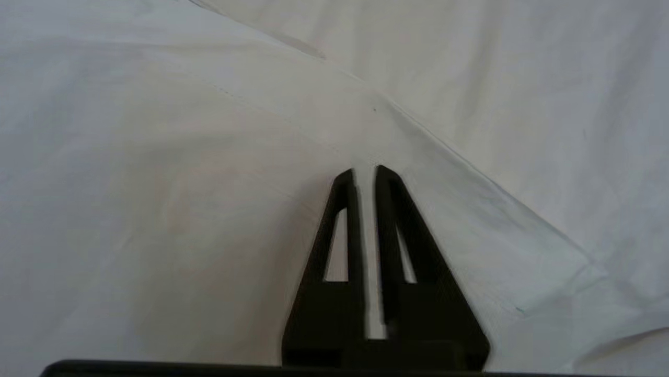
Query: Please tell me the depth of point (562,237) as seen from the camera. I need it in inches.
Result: 7.3
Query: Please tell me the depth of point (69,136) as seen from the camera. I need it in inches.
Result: 7.7
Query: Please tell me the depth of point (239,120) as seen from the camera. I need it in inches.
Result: 7.7
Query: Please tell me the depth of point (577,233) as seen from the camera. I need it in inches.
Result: 7.4
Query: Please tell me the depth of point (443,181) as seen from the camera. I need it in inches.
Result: 7.4
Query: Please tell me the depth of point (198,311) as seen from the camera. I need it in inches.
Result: 7.4
